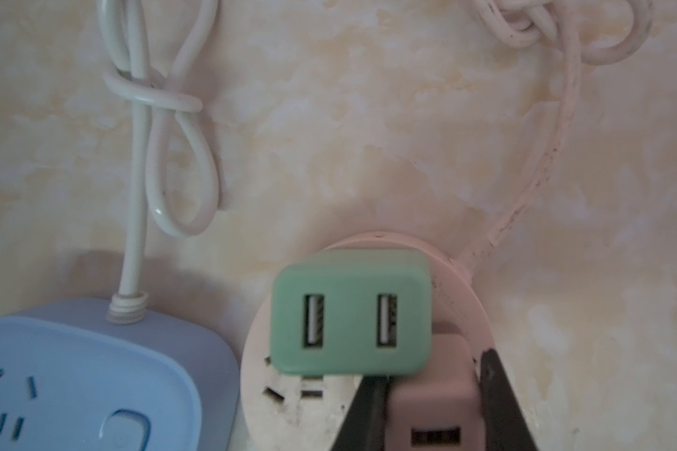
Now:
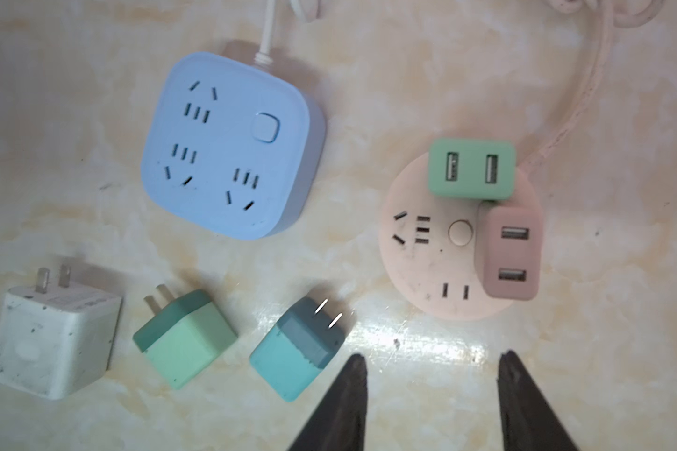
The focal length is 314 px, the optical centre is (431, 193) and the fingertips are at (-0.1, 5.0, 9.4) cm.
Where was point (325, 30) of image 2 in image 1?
[230, 225]
